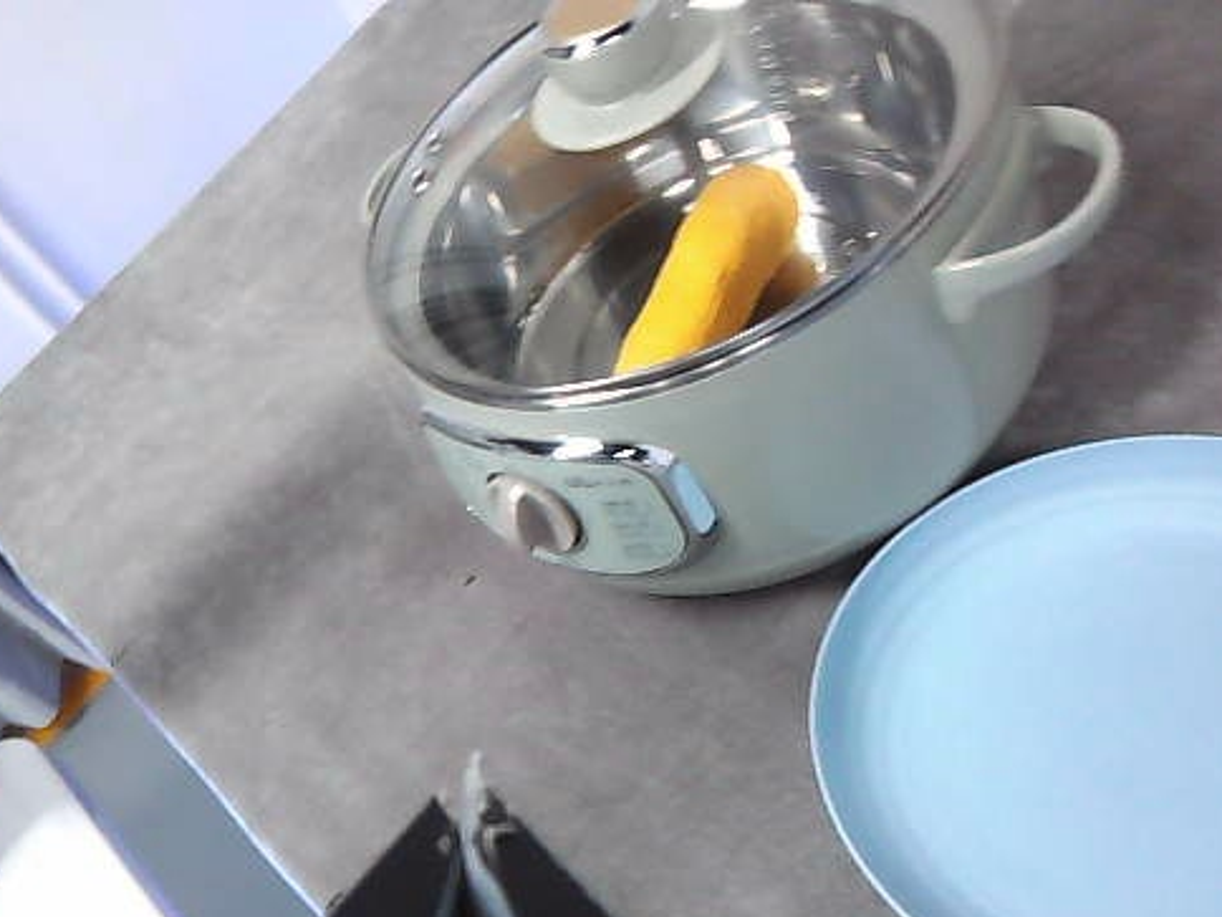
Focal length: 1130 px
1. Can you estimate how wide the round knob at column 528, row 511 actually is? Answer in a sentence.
The width across the round knob at column 528, row 511 works out to 0.038 m.
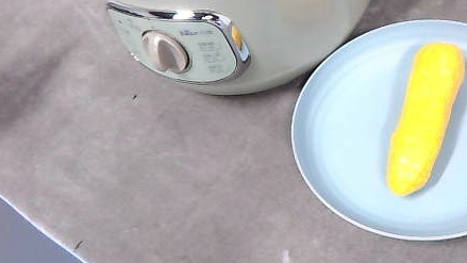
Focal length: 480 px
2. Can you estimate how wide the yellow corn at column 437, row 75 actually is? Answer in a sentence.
The width across the yellow corn at column 437, row 75 works out to 0.033 m.
